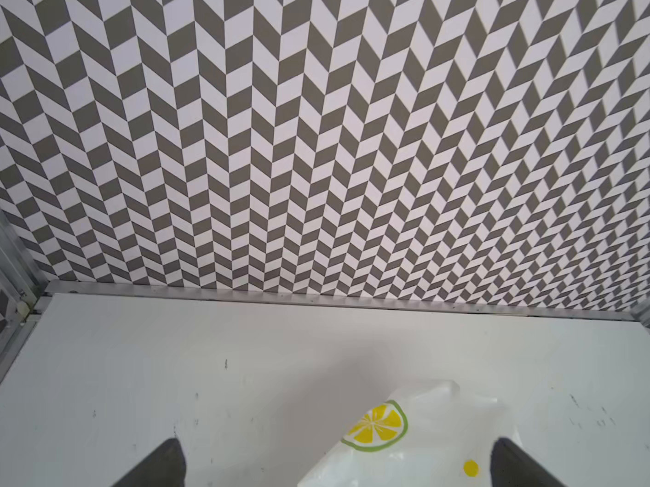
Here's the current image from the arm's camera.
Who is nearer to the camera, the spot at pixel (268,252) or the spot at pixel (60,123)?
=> spot at pixel (60,123)
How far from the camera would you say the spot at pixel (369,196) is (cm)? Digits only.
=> 41.2
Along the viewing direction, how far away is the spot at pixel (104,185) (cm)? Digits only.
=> 35.7
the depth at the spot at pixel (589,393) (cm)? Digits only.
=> 43.0
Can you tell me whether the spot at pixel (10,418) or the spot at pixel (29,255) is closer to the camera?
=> spot at pixel (10,418)
